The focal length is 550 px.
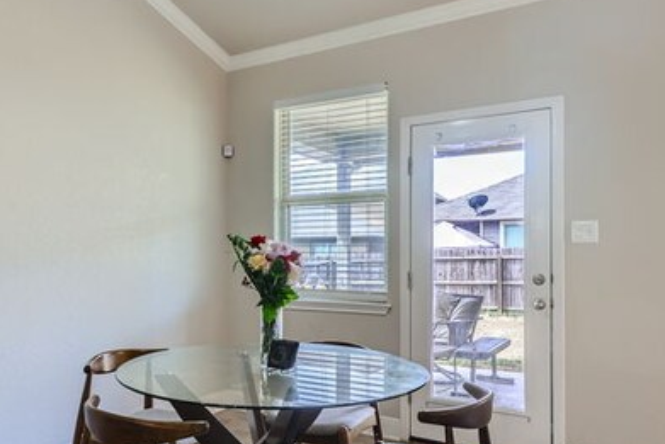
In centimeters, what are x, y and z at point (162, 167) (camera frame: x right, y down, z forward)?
(-112, -36, 355)

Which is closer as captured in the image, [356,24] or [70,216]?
[70,216]

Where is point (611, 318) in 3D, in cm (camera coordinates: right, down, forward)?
(143, 51, 303)

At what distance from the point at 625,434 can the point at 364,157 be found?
2142 millimetres

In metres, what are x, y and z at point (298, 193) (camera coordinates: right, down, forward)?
(-0.26, -0.20, 3.98)

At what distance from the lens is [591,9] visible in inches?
124

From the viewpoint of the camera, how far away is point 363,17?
3635 mm

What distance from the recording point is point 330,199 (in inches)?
151

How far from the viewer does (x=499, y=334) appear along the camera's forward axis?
10.6 feet

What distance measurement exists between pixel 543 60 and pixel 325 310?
1.97 metres

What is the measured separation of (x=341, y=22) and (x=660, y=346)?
2.60 m

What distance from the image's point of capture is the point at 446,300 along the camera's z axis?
3366mm

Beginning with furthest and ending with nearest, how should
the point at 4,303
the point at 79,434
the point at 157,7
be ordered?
the point at 157,7, the point at 4,303, the point at 79,434

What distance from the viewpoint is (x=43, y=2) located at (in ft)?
9.20

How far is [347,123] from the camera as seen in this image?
12.5ft

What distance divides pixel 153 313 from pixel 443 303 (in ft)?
5.93

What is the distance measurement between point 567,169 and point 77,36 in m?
2.77

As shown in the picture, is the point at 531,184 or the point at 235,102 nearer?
the point at 531,184

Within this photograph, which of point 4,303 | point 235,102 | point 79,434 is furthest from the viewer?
point 235,102

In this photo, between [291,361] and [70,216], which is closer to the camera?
[291,361]

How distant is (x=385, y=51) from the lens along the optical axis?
368cm

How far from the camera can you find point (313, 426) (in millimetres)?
2292

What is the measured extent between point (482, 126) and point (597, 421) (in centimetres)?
171
